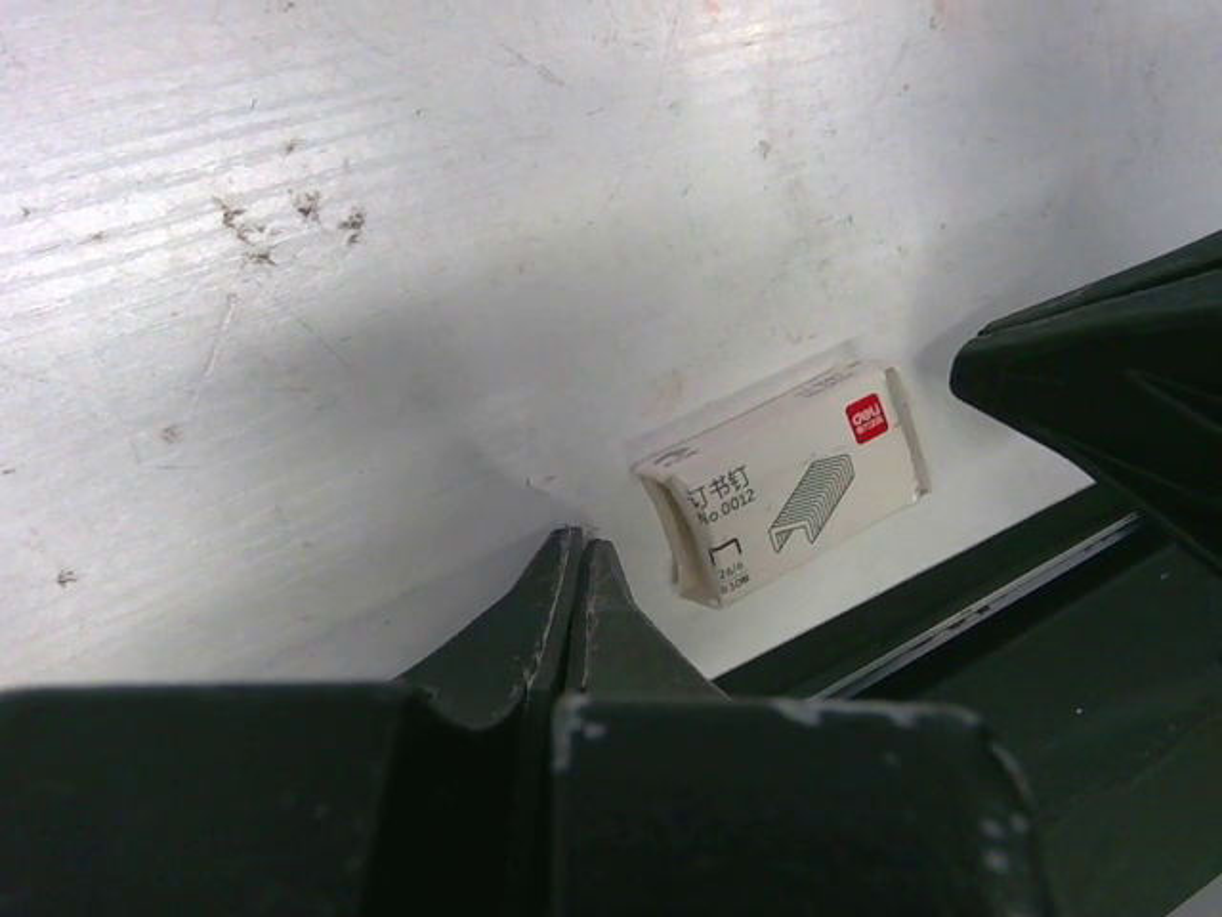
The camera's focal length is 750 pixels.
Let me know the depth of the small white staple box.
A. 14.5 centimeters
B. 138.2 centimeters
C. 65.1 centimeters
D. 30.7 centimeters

A. 14.5 centimeters

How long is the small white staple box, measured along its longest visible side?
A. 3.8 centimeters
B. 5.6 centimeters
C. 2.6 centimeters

B. 5.6 centimeters

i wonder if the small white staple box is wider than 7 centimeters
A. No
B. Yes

A. No

